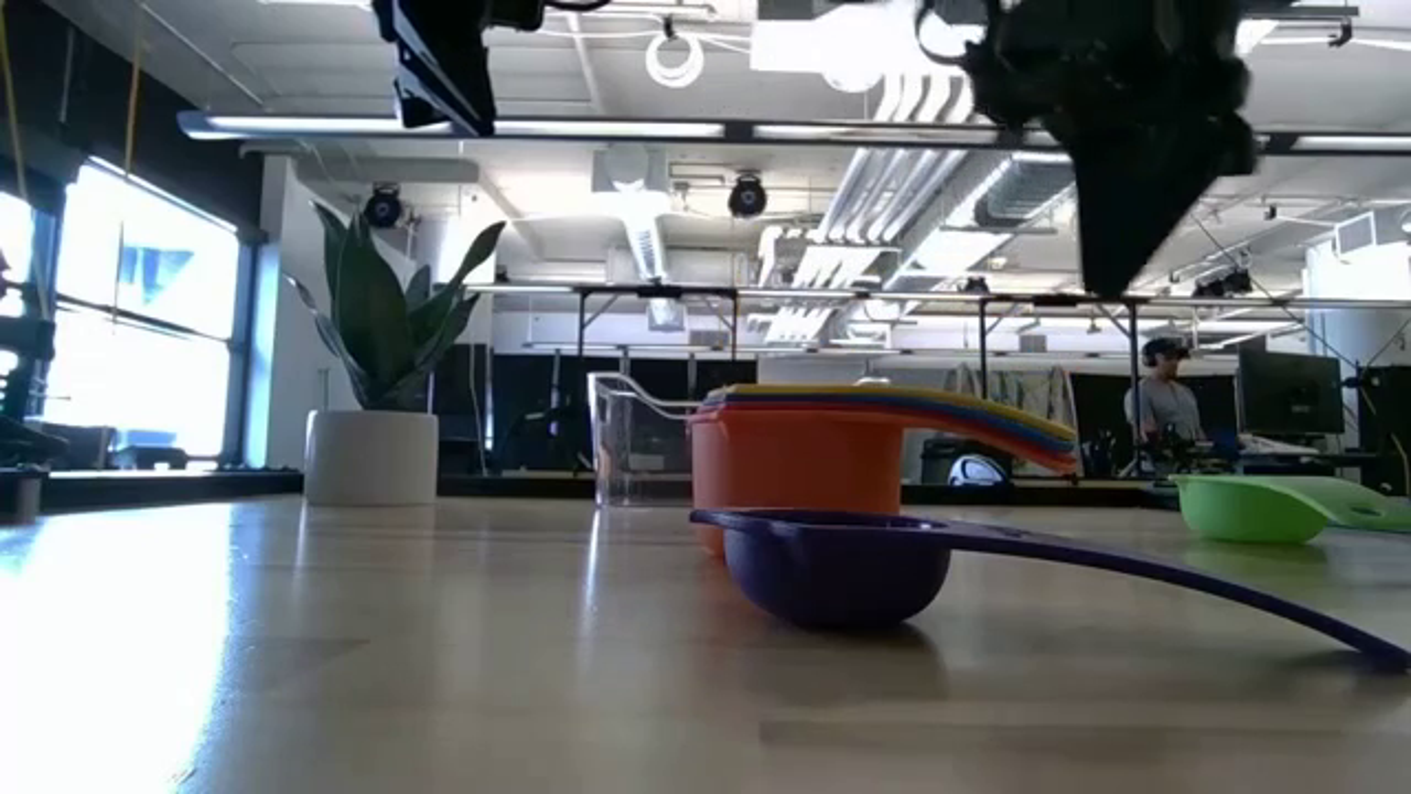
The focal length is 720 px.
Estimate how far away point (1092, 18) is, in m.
0.251
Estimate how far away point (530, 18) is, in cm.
50.3
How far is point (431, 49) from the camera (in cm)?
42.3
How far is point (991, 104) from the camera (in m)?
0.366
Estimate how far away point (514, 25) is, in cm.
51.4
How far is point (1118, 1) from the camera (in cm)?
24.5
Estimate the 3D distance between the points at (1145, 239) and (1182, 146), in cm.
4.8
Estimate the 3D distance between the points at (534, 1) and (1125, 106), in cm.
38.0
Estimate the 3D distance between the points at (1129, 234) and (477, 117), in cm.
36.8
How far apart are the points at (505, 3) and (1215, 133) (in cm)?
43.1
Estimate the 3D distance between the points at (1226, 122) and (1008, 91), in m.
0.103
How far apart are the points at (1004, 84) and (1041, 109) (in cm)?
4.1
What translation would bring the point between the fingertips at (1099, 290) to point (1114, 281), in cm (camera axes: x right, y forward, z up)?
0.8, 0.2, 0.4
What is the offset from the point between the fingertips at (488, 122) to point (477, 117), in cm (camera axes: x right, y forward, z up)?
-0.8, 0.4, 0.4
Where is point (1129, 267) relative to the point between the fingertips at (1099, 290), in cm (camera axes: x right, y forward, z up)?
1.3, -0.3, 1.0
